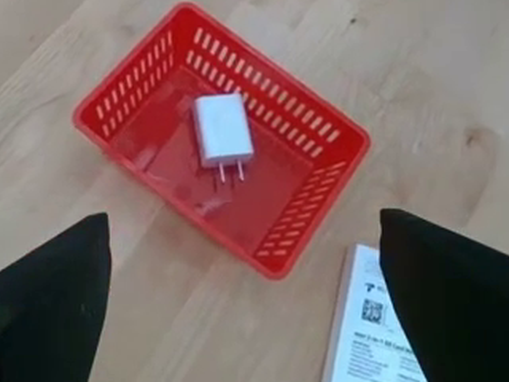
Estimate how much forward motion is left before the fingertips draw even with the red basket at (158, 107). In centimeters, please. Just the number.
25.6
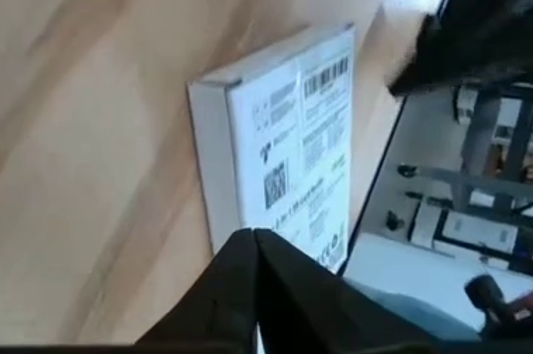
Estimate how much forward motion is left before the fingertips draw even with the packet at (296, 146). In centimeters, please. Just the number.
5.6
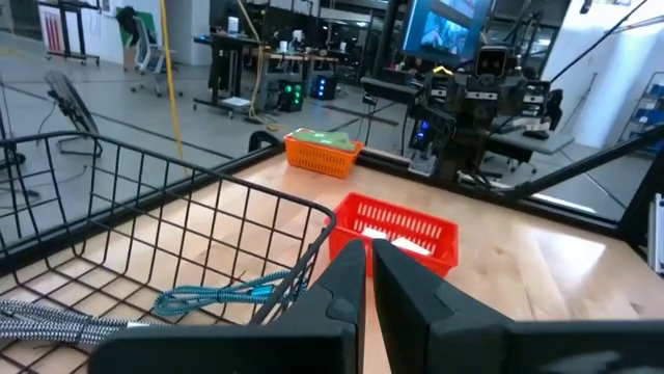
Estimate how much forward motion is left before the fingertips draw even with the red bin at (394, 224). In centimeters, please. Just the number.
32.4
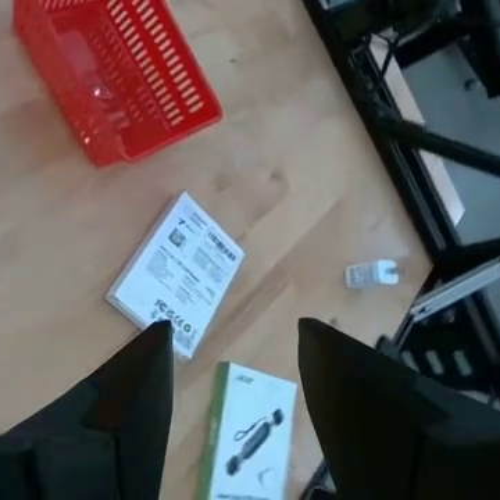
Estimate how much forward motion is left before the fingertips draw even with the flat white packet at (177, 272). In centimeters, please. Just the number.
24.3
